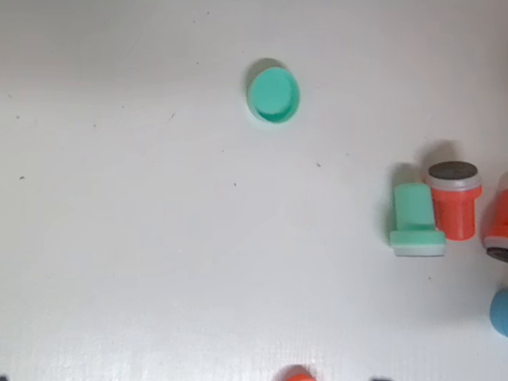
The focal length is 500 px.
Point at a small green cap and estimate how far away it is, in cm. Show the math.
Position in the image: (274, 87)
Edges: (255, 115), (293, 76)
Apparent span = √((293 − 255)² + (115 − 76)²) = 54 px
Physical span ≈ 2.8 cm
Distance = focal length × physical span / apparent span = 500 × 2.8 / 54 = 25.9 cm
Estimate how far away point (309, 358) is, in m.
0.260
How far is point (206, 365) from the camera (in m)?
0.247
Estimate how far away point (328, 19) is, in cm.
26.8
